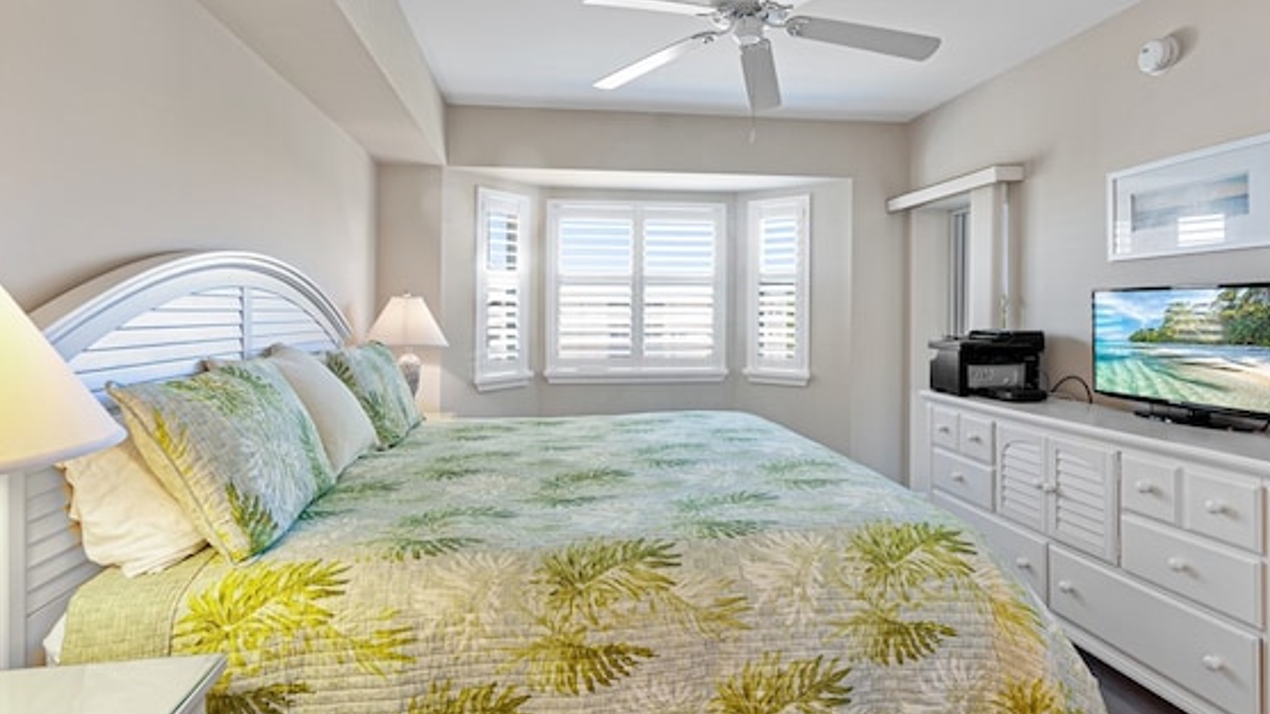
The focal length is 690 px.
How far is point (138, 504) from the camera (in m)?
1.422
